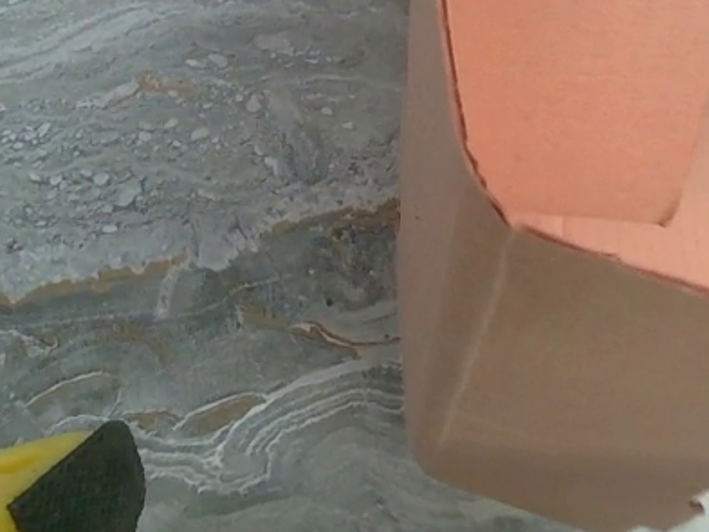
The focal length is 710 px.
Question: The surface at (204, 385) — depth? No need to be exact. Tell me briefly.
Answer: The surface at (204, 385) has a depth from the camera of 15 centimeters.

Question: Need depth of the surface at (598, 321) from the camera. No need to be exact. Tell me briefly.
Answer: The distance from the camera to the surface at (598, 321) is 6 centimeters.

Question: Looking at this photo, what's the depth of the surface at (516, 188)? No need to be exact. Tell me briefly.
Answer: The camera is separated from the surface at (516, 188) by 10 centimeters.

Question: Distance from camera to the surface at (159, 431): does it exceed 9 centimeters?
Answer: yes

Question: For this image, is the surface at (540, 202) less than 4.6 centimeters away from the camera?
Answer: no

